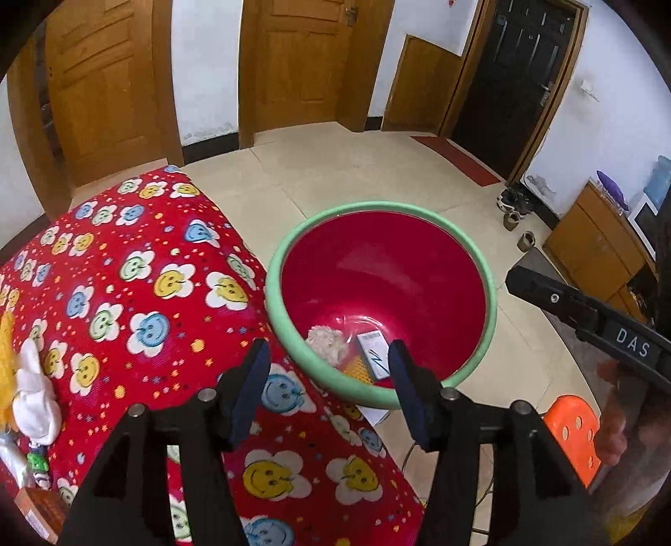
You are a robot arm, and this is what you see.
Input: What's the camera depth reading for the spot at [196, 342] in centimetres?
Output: Approximately 15.5 cm.
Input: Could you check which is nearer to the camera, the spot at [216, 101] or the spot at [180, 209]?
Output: The spot at [180, 209].
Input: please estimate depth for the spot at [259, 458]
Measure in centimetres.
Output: Approximately 12.0 cm.
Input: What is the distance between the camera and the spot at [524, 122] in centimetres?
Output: Approximately 139.7 cm.
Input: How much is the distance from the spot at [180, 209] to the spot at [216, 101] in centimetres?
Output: Approximately 128.5 cm.
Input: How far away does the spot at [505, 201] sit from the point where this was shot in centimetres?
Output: Approximately 141.1 cm.
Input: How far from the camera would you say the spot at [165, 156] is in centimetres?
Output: Approximately 123.6 cm.
